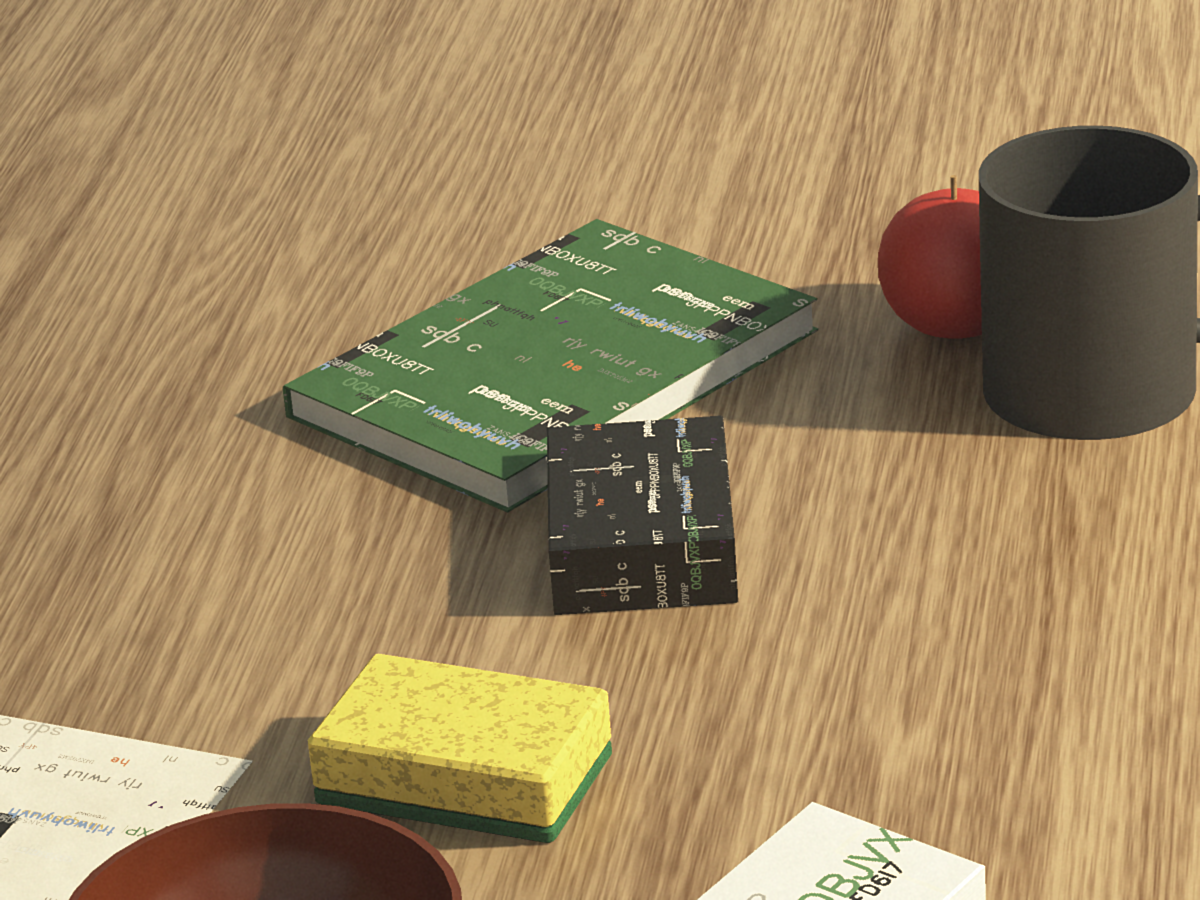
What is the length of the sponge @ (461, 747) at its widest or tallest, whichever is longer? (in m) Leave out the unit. 0.1
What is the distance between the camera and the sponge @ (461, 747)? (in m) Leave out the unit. 1.4
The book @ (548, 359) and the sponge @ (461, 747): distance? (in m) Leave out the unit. 0.3
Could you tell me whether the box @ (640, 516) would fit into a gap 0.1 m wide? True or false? true
